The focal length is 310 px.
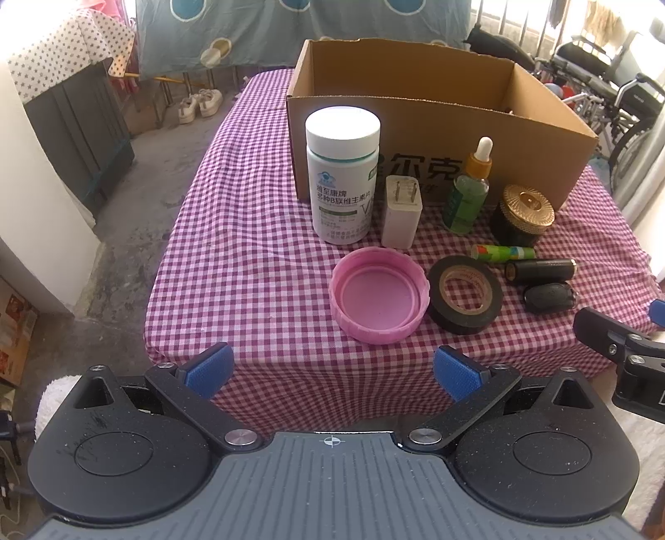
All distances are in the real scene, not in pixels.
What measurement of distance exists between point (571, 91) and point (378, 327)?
1722mm

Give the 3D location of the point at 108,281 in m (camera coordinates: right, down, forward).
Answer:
(-0.692, 0.021, 0.779)

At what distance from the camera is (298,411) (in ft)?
0.861

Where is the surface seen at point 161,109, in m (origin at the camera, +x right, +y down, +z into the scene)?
(-0.945, -0.904, 1.354)

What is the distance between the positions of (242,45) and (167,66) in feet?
1.426

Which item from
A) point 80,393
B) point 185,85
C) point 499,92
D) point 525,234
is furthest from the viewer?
point 185,85

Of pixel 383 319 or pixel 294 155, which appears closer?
pixel 383 319

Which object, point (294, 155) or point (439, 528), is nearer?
point (439, 528)

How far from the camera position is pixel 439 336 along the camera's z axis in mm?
216

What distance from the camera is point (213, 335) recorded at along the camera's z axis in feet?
0.716

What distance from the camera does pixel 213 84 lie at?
140.8cm

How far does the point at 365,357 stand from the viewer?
208mm

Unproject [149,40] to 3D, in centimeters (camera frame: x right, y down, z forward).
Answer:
(-96.0, -121.3, 105.9)

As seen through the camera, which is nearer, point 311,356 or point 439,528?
point 439,528

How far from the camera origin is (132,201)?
3.192ft

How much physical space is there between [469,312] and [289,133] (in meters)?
0.195

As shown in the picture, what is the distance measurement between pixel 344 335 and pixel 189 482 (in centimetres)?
17.8

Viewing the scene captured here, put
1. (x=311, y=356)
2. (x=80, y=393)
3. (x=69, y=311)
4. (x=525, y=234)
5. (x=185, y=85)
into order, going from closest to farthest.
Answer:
(x=80, y=393) < (x=311, y=356) < (x=525, y=234) < (x=69, y=311) < (x=185, y=85)

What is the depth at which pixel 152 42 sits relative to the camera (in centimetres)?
107.1

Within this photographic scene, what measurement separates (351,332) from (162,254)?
2.707 ft

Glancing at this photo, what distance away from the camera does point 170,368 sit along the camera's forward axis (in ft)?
0.301

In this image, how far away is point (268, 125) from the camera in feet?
1.253

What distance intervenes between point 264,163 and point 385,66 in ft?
0.696
